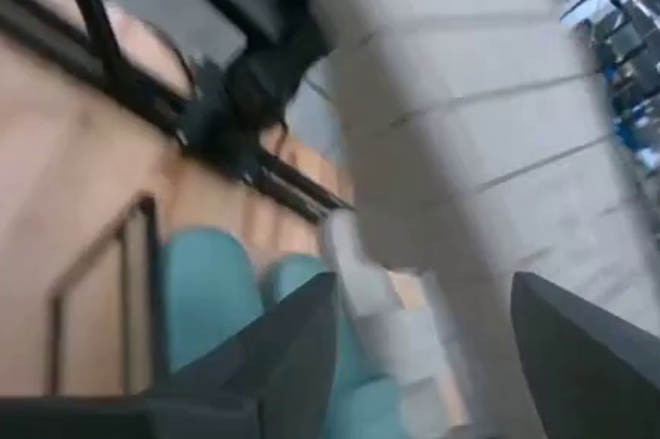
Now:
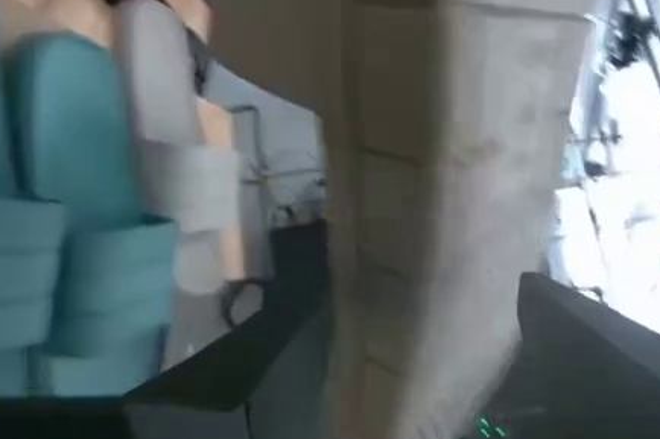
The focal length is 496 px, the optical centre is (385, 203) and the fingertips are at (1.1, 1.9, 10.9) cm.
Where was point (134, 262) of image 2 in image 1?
[367, 415]
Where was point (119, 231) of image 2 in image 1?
[350, 392]
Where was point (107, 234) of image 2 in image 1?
[344, 395]
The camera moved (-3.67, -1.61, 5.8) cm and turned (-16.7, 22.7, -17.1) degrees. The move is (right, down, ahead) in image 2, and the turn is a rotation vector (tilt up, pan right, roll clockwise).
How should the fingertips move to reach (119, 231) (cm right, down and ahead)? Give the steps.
Same point in image 1: (350, 392)
Lens distortion: small
Without the rotation = (350, 392) rotated by (16.7, -22.7, 17.1) degrees = (108, 203)
Shift in y = 203 − 231 = -28 px
Pixels from centre = 203 − 203 = 0 px
Depth = (focal length × move down − pixels from centre × move ahead) ÷ shift = (496 × (-1.61) − 0 × 5.8) ÷ (-28) = (-798.56 − 0) ÷ (-28) = -798.56 ÷ (-28) = 28.5 cm
Right of the camera = (x − centre x) × depth ÷ focal length = (119 − 385) × 28.5 ÷ 496 = -15.3 cm
Down from the camera = (y − centre y) × depth ÷ focal length = (231 − 203) × 28.5 ÷ 496 = 1.6 cm
Offset = (right, down, depth) − fingertips = (-15.3, 1.6, 28.5) − (1.1, 1.9, 10.9) = (-16.4, -0.3, 17.6) cm
If I closed now, would that point be between the fingertips? no
